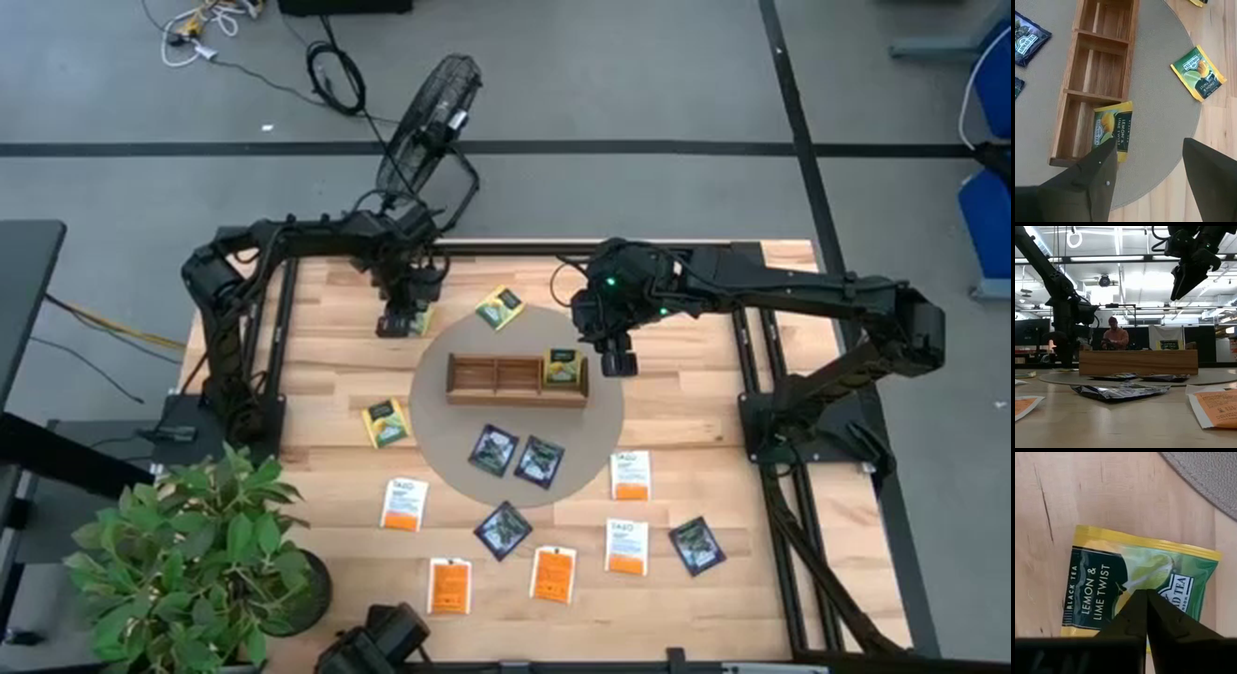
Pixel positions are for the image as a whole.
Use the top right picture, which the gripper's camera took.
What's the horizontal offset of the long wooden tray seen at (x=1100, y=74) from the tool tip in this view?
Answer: Left: 5.9 centimetres
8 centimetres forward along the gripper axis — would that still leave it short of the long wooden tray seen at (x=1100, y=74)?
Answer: Yes
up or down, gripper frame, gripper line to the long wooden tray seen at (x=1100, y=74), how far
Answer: Up: 0.5 centimetres
